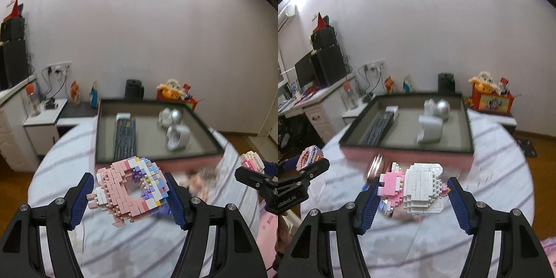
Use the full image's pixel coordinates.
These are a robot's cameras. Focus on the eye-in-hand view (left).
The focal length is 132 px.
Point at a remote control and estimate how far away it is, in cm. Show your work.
Pixel: (125, 137)
Edges: (115, 139), (135, 140)
Apparent size = √((135 − 115)² + (140 − 139)²) = 20 px
True size ≈ 4.3 cm
Depth = focal length × true size ÷ apparent size = 132 × 4.3 ÷ 20 = 28.4 cm
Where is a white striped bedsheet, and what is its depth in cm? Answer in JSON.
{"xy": [65, 158], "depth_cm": 26.1}
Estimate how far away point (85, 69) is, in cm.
95.9
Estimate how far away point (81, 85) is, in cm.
104.8
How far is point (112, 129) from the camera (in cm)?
34.7
